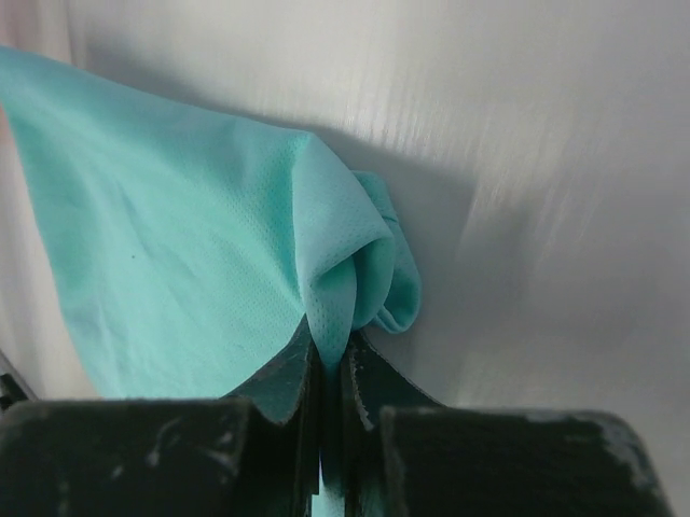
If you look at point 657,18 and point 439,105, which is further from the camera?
point 439,105

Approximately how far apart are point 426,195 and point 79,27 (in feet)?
0.681

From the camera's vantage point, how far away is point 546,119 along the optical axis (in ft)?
0.319

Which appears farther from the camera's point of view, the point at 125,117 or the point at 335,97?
the point at 125,117

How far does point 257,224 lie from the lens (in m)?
0.148

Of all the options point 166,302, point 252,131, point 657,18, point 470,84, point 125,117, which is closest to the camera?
point 657,18

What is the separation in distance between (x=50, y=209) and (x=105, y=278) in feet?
0.151

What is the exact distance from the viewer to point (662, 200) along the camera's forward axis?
0.088 metres

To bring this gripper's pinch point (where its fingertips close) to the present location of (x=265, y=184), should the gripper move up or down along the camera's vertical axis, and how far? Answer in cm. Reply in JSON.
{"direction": "up", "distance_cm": 4.7}

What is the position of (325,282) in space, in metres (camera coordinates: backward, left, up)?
(-0.113, 0.005, -0.005)

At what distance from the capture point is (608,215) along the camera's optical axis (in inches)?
3.73

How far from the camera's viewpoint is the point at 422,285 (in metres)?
0.130

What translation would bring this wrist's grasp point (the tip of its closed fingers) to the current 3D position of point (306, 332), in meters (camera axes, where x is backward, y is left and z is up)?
(0.032, 0.007, 0.001)

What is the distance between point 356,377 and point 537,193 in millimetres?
62

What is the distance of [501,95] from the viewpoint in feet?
0.333

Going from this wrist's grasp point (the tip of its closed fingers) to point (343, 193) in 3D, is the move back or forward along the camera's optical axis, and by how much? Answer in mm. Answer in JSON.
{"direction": "back", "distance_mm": 29}

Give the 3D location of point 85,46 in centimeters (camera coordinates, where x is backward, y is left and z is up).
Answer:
(-21.3, 13.2, 11.0)

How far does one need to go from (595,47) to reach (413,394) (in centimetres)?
8.1

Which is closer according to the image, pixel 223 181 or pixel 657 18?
pixel 657 18

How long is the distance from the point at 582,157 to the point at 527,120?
0.050ft

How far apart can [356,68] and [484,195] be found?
0.174 ft

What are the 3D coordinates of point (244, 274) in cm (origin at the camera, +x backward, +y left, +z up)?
(-16.4, 3.9, -0.5)

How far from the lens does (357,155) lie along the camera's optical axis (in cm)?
13.1

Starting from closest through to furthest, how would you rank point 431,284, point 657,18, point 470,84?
point 657,18, point 470,84, point 431,284

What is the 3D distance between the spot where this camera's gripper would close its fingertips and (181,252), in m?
0.080

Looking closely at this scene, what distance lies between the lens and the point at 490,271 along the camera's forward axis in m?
0.115

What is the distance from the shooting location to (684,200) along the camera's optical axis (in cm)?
8.6
